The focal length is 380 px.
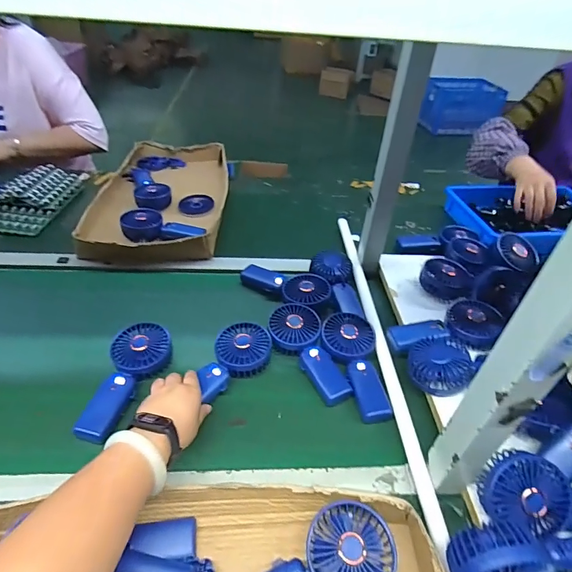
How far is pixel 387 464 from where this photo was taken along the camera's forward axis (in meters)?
0.502

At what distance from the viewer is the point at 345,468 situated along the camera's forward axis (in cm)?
49.5

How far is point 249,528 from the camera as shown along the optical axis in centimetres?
42.6

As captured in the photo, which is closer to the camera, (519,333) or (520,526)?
(519,333)

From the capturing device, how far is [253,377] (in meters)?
0.588

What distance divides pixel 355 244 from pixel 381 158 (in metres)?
0.219

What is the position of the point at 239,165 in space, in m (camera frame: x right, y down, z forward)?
(-0.264, -0.691, 2.199)

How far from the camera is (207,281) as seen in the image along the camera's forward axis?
30.92 inches

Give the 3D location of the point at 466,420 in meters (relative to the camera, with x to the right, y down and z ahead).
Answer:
(0.184, 0.137, 0.392)

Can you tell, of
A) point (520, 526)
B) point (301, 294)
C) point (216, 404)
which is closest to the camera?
point (520, 526)

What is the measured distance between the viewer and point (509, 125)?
104.1 cm

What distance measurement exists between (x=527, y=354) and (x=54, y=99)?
1263mm

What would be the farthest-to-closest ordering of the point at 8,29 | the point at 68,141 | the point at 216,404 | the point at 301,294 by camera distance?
the point at 68,141 → the point at 8,29 → the point at 301,294 → the point at 216,404

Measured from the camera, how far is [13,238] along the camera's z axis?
2.679 ft

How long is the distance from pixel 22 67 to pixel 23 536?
1183 mm

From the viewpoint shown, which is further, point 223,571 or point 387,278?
point 387,278

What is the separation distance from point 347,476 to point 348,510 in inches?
2.48

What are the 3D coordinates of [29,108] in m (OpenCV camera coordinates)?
(-0.702, -0.486, 1.053)

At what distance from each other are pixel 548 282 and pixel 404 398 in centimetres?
32.1

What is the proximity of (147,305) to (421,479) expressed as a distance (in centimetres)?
58.8

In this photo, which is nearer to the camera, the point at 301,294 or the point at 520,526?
the point at 520,526

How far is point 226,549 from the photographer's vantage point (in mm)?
409

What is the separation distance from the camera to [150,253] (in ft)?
2.498
